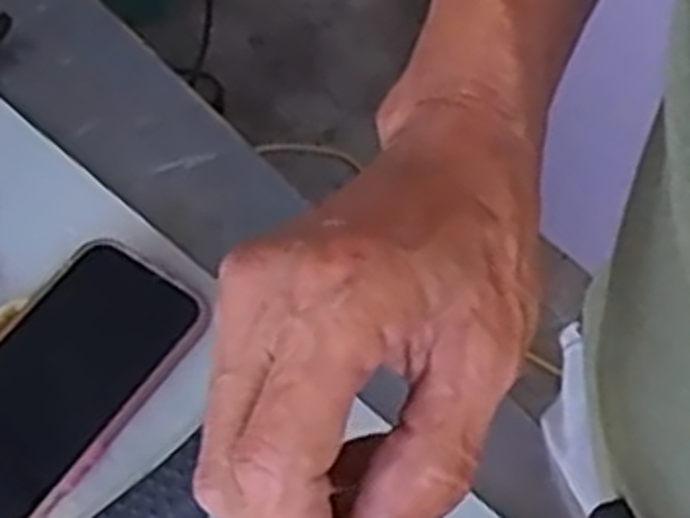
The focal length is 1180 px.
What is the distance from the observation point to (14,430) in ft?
1.82

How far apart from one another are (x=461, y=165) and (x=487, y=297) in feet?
0.13

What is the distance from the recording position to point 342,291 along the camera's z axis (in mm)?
269

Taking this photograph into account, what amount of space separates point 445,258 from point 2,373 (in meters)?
0.34

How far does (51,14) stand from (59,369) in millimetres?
263

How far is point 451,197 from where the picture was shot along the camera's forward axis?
11.75 inches

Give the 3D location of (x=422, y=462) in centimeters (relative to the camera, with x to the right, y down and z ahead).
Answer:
(1.9, 4.9, 28.4)

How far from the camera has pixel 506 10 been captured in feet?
1.11

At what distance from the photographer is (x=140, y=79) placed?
702mm

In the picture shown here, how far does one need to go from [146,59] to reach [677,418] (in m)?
0.48

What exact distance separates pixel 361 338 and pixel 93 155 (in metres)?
0.43

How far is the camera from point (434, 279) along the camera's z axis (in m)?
0.28

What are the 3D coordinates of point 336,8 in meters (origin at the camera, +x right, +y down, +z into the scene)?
(-0.011, -0.373, 1.767)

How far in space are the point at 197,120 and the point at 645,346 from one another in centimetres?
41.1

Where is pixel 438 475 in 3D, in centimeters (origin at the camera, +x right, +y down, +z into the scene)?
(2.3, 5.2, 28.3)

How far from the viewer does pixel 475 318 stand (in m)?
0.29

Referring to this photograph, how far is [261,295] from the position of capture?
284 millimetres

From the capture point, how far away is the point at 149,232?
622mm
